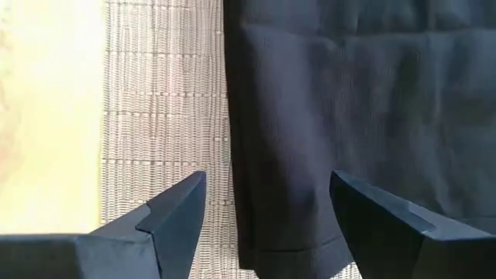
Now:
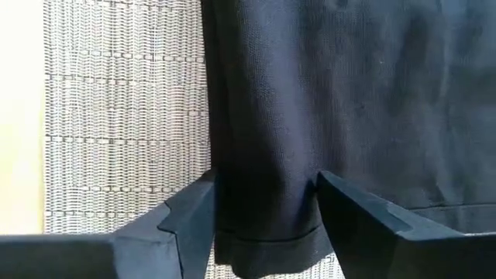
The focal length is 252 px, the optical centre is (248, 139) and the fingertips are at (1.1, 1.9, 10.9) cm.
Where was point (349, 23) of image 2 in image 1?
[349, 60]
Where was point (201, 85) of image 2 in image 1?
[224, 116]
